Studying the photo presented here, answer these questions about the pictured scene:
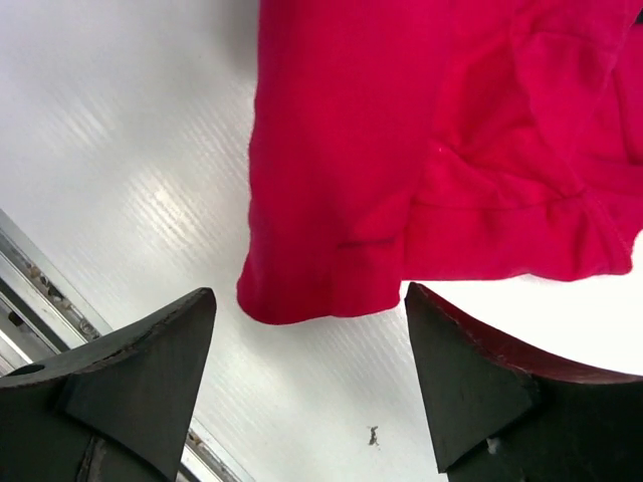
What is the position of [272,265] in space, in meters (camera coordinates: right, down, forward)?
(-0.023, 0.010, 0.181)

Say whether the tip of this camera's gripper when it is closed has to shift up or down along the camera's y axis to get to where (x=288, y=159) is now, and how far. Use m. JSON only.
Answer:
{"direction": "up", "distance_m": 0.054}

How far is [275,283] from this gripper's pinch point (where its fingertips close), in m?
0.04

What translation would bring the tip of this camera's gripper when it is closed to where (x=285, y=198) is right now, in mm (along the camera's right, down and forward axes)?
(-11, -38, 19)

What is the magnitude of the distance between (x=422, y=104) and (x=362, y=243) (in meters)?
0.07

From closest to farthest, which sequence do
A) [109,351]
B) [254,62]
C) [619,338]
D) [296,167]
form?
[109,351] < [296,167] < [254,62] < [619,338]

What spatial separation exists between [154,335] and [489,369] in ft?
0.25

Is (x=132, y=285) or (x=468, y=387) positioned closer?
(x=468, y=387)

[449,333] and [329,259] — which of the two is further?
[329,259]

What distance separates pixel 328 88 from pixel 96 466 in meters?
0.14

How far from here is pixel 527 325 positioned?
23.1cm

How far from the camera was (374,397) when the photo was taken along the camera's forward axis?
0.23m

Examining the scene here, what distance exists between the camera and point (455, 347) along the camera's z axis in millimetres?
97

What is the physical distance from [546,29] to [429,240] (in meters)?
0.12

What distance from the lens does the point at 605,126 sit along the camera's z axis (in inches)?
8.06

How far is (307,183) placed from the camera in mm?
166

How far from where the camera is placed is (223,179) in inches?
7.96

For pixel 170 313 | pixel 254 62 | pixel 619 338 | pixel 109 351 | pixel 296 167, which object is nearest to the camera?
pixel 109 351

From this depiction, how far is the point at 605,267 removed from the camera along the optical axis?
20.5 cm

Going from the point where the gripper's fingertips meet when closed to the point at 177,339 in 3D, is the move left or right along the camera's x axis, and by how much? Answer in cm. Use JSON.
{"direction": "left", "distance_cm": 3.6}

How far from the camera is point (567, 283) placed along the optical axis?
23.0cm

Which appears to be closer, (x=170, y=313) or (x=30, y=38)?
(x=170, y=313)

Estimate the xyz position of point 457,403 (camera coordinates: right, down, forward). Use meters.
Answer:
(0.033, 0.039, 0.096)

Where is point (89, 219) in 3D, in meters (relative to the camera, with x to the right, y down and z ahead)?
(-0.118, -0.012, 0.199)

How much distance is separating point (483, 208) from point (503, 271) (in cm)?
3.5

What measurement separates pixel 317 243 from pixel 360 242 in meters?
0.02

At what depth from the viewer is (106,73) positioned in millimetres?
190
